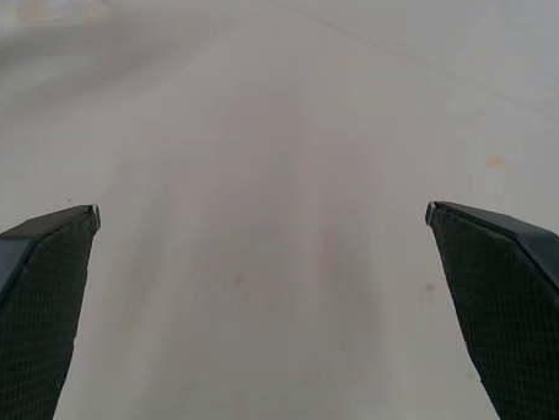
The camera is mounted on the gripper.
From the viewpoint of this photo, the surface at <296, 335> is 0.18 metres away.
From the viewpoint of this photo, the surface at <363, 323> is 0.18 metres away.
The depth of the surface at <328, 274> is 0.20 metres.
